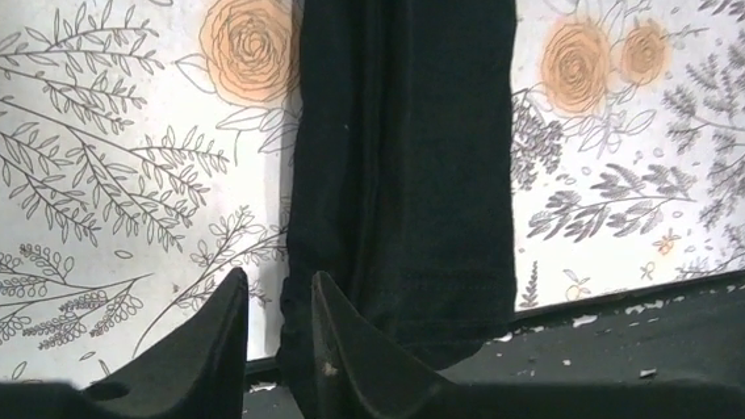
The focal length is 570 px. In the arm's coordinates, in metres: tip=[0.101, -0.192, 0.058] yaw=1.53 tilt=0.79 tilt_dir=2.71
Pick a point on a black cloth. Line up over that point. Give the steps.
Black cloth: pixel (401, 184)
Going straight down, the gripper lands at: (227, 244)
Offset right in the picture ≈ 0.057 m
Offset up in the picture ≈ 0.021 m
Picture right, in the arm's axes = (cos(yaw), sin(yaw)) = (cos(1.53), sin(1.53)) = (0.041, 0.999)
Picture up, in the arm's axes = (-sin(yaw), cos(yaw)) = (-0.999, 0.041)
Move = offset right × picture right + offset up × picture up = 0.057 × (0.041, 0.999) + 0.021 × (-0.999, 0.041) = (-0.019, 0.058) m
New position = tip + move = (0.101, -0.192) + (-0.019, 0.058) = (0.082, -0.134) m
Length of the move = √((-0.019)² + 0.058²) = 0.061 m
Already lined up (within 0.02 m)? 0.061 ≥ 0.02, so no
